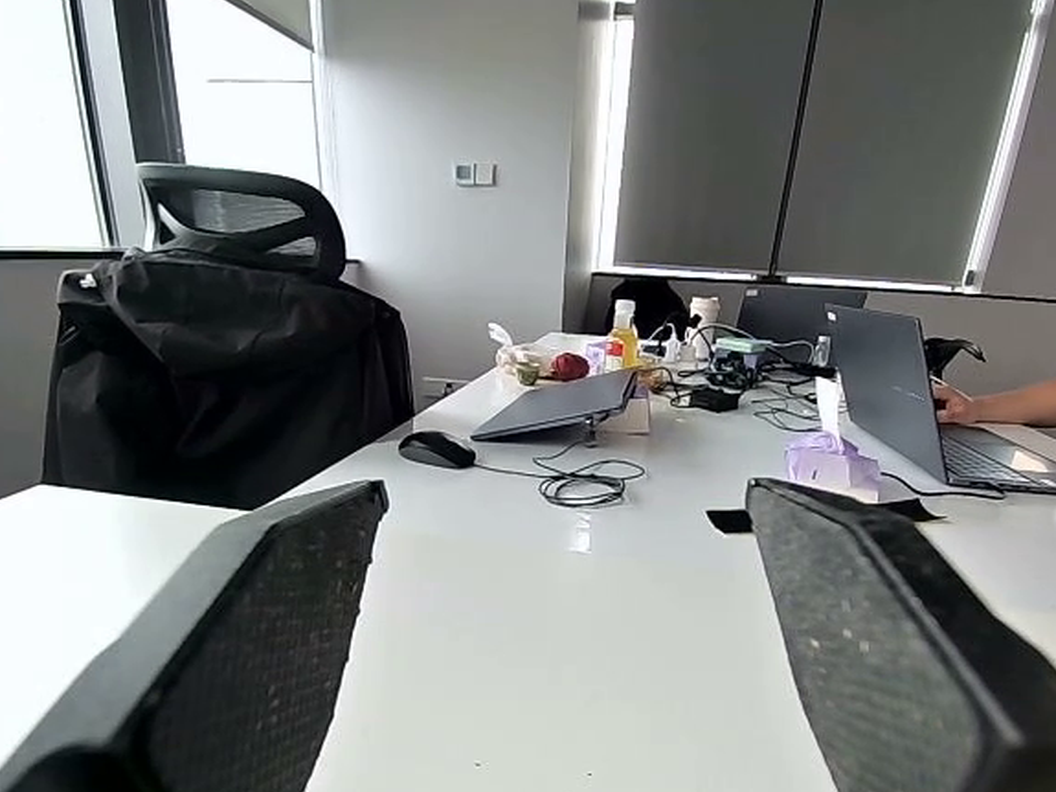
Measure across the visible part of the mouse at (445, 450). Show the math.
Real size ≈ 10.4 cm
Opposite edges: (401, 441), (475, 457)
Apparent size = √((475 - 401)² + (457 - 441)²) = 76 px
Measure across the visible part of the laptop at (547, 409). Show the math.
Real size ≈ 24.0 cm
Opposite edges: (483, 423), (632, 392)
Apparent size = √((632 - 483)² + (423 - 392)²) = 152 px
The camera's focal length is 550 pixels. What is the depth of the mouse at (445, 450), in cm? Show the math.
Depth = focal length · real size / apparent size = 550 · 10.4 / 76 = 75.3 cm
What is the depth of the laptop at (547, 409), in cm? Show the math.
Depth = focal length · real size / apparent size = 550 · 24.0 / 152 = 86.8 cm
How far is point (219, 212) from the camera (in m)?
0.792
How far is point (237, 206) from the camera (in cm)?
79.0
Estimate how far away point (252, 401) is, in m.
0.782
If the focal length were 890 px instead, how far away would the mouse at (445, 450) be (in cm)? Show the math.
Depth = focal length · real size / apparent size = 890 · 10.4 / 76 = 121.8 cm
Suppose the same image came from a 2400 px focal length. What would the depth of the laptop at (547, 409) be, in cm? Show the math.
Depth = focal length · real size / apparent size = 2400 · 24.0 / 152 = 378.9 cm
